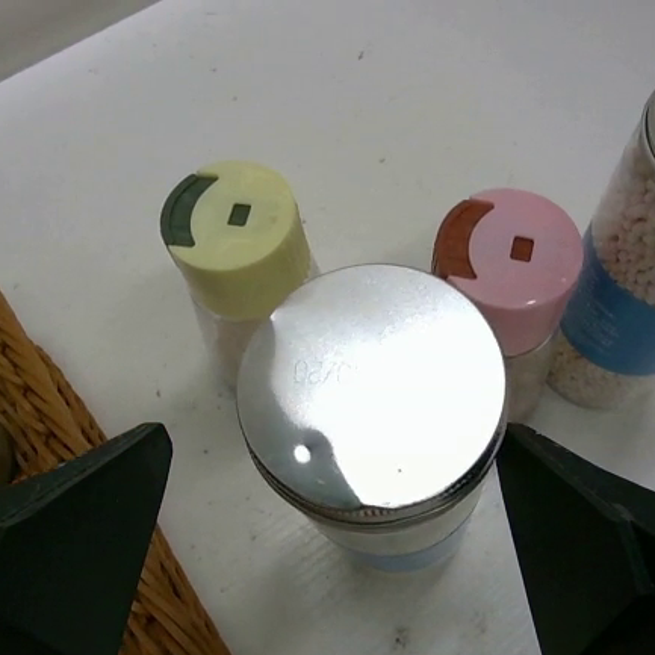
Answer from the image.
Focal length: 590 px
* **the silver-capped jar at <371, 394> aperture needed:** 5.8 centimeters
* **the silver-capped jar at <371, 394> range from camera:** 12.2 centimeters
